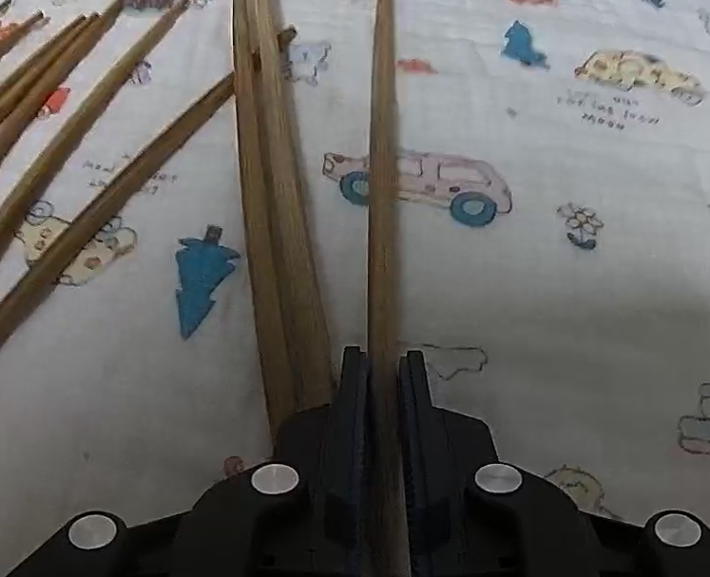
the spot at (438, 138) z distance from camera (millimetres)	180
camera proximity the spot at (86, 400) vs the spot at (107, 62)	spot at (86, 400)
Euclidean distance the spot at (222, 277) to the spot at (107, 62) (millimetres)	126
